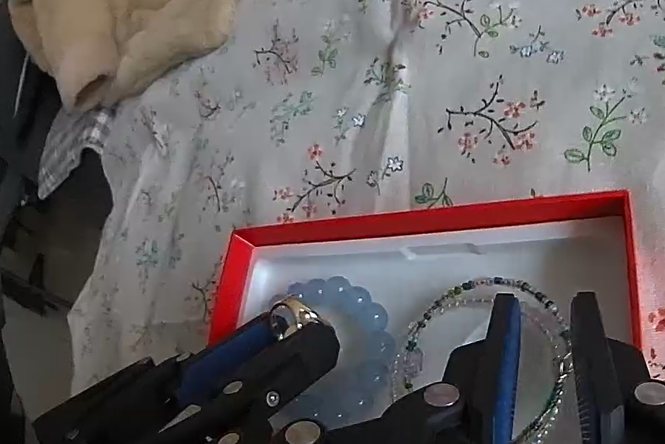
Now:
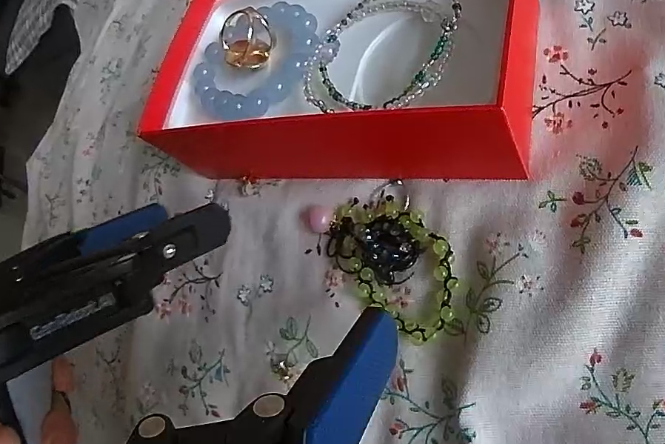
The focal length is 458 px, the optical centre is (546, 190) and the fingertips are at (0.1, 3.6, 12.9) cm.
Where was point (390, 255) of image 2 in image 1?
out of view
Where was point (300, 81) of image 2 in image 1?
[384, 397]
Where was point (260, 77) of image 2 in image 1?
[334, 384]
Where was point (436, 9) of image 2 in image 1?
[536, 320]
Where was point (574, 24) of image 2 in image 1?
out of view
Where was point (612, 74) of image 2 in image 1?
out of view
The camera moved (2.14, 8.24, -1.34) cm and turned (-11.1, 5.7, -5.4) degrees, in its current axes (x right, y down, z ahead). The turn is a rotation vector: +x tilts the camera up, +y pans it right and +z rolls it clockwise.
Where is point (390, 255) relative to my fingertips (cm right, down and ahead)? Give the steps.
Match in image 1: out of view, so can't triangulate
Estimated depth ≈ 17.1 cm
Right of the camera ≈ -6.1 cm
Down from the camera ≈ 2.5 cm
From the fingertips = (right, down, depth) − fingertips = (-6.1, 2.5, 17.1) − (0.1, 3.6, 12.9) = (-6.2, -1.1, 4.2) cm
Between the fingers? no
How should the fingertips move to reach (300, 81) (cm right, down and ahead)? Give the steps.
Match in image 1: (384, 397)
Lens distortion: too large to triangulate
Estimated depth ≈ 16.3 cm
Right of the camera ≈ -10.0 cm
Down from the camera ≈ -4.4 cm
From the fingertips = (right, down, depth) − fingertips = (-10.0, -4.4, 16.3) − (0.1, 3.6, 12.9) = (-10.1, -8.0, 3.4) cm
Between the fingers? no
